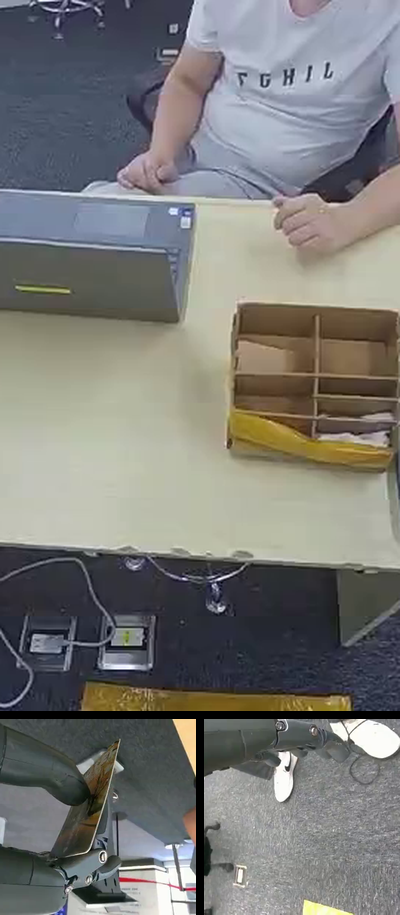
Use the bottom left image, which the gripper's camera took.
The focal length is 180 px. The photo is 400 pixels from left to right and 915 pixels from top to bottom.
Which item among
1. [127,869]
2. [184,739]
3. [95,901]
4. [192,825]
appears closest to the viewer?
[184,739]

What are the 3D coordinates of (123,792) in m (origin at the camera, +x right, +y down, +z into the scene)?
(0.266, -0.262, 1.938)

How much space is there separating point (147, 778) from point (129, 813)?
0.789 m

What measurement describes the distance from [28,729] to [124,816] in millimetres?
1728

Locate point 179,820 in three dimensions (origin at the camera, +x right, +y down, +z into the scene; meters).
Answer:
(1.196, 0.045, 2.684)

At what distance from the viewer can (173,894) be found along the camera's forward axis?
5.751m

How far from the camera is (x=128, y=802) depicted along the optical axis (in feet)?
7.020

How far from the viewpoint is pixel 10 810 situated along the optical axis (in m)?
2.357

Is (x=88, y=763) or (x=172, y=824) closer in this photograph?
(x=88, y=763)

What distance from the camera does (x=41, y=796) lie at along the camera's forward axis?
1.993 meters

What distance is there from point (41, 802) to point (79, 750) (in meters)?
1.023

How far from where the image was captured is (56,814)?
2.472 metres

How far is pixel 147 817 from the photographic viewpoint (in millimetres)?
2591

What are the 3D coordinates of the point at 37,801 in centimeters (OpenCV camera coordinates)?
(-74.1, -18.8, 212.1)

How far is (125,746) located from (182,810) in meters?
1.431

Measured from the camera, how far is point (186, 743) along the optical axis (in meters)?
0.306

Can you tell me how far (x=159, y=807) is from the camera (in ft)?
7.504

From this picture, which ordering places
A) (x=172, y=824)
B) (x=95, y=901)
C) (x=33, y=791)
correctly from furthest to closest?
1. (x=172, y=824)
2. (x=33, y=791)
3. (x=95, y=901)

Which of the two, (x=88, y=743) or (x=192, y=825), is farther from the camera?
(x=88, y=743)

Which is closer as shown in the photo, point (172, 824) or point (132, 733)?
point (132, 733)

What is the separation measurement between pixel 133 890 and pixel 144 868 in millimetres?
785

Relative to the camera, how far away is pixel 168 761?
1475 millimetres

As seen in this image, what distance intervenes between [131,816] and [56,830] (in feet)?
4.567
